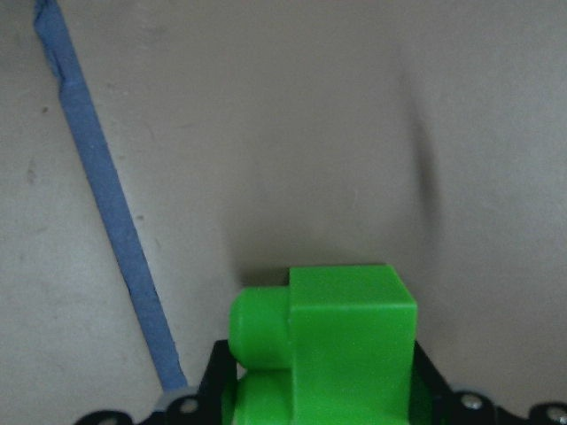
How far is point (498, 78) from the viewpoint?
137mm

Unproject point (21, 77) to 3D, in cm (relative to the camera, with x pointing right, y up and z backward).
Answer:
(-8.5, 4.3, -13.1)

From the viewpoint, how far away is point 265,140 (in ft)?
0.459

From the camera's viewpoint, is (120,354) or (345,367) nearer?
(345,367)

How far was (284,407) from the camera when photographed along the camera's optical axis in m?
0.131

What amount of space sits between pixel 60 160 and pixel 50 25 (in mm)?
43

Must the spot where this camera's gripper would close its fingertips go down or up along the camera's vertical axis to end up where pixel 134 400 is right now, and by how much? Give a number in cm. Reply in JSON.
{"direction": "down", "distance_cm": 1.8}

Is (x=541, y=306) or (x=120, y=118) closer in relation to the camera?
(x=120, y=118)

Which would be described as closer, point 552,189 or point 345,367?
point 345,367

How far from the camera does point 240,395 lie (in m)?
0.135

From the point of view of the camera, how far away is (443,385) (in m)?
0.119

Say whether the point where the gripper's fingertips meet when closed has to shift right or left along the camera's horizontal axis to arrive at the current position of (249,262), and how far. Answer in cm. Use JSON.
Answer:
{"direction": "left", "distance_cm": 2.5}

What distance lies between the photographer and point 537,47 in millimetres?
135

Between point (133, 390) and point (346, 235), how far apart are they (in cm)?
10.5

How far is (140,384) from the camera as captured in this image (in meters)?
0.164

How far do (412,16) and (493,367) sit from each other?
5.46 inches

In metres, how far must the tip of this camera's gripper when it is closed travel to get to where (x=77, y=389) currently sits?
0.095

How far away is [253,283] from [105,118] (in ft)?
0.252

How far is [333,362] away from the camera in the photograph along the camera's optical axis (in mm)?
125

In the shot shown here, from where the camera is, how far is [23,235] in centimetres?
14.6

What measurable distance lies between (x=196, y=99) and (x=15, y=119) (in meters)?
0.060

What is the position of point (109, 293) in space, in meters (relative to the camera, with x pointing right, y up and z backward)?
(-0.065, -0.030, -0.153)

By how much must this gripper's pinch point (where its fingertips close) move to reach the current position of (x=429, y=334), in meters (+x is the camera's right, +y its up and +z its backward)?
(0.045, 0.010, -0.002)

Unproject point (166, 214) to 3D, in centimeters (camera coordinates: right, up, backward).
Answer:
(-4.2, -0.1, -14.6)

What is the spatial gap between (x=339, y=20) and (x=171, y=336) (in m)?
0.127
